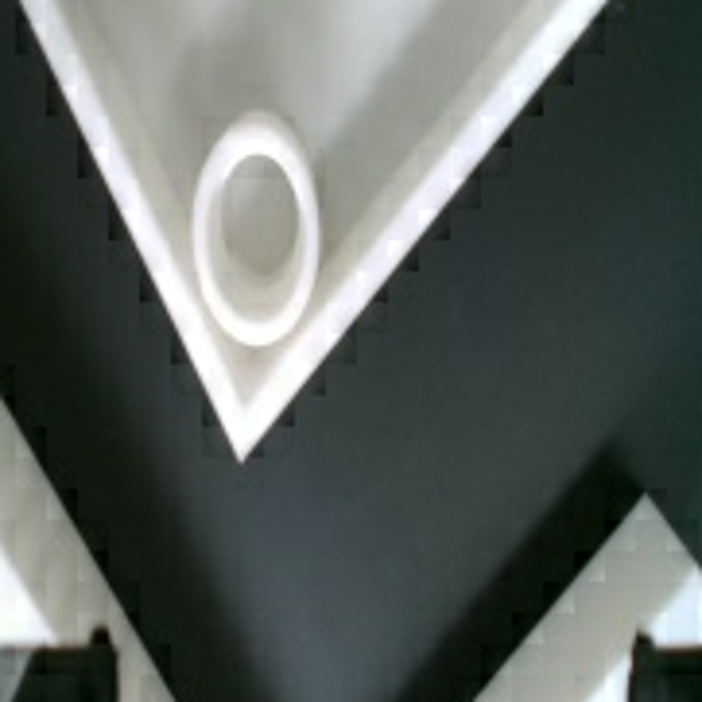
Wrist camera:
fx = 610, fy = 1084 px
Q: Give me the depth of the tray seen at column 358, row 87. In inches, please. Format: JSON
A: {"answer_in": 6.9}
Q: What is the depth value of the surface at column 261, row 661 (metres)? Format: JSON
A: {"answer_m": 0.203}
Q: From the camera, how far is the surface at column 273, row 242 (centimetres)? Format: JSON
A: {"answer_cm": 18.1}
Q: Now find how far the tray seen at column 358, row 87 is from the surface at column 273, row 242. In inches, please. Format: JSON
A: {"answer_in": 1.4}
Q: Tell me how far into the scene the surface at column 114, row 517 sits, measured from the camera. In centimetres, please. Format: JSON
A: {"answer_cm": 19.1}
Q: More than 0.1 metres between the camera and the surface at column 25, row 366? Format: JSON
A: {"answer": true}
